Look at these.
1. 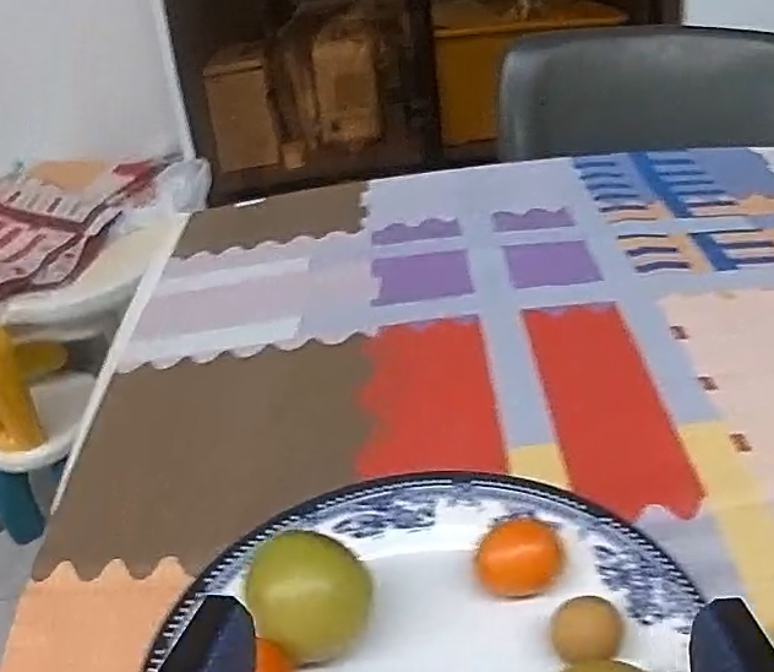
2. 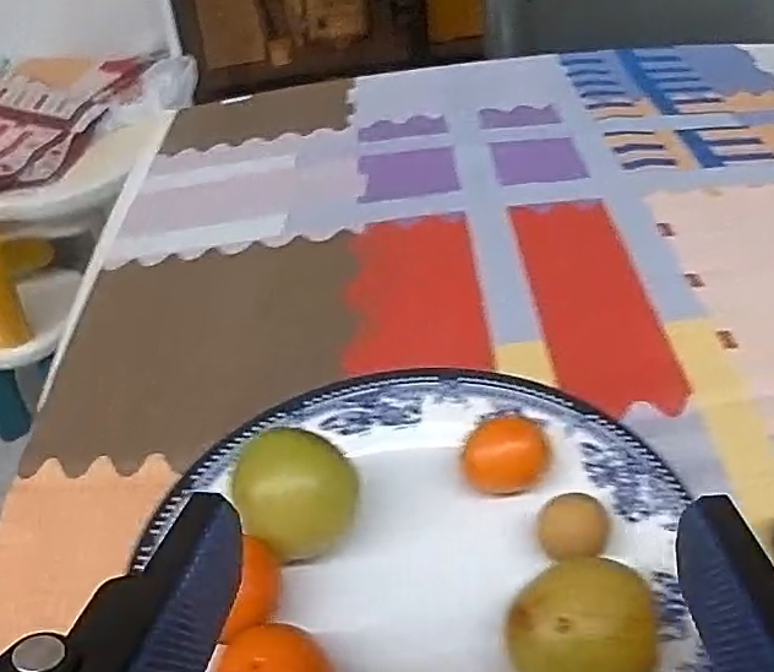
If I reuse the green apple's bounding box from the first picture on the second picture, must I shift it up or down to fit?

up

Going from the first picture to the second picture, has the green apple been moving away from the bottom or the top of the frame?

the bottom

